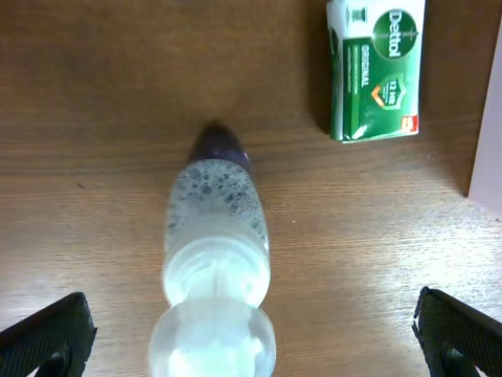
Query: For alignment with the bottle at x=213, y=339, what lateral step should the arm take? I need it in mm. No need to be exact. Use signs: + is left.
Result: +11
Query: Would the green soap pack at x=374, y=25 remain out ahead of the end effector after it moves 90 millimetres forward?
Result: yes
Query: For the green soap pack, what's the left/right correction for the gripper? I need it in mm. No need to be exact. Positive means left.
Result: -69
